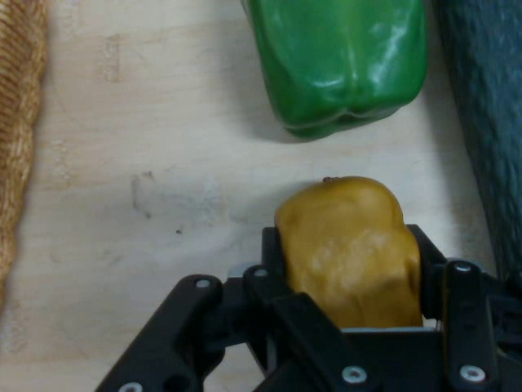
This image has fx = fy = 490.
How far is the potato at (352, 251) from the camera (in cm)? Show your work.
Actual span ≈ 4.4 cm
Edge pixels: (284, 255), (418, 249)
Apparent span = √((418 − 284)² + (255 − 249)²) = 134 px
Depth = focal length × actual span / apparent span = 490 × 4.4 / 134 = 16.1 cm
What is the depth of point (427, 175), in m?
0.22
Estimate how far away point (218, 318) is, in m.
0.14
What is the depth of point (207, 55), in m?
0.23
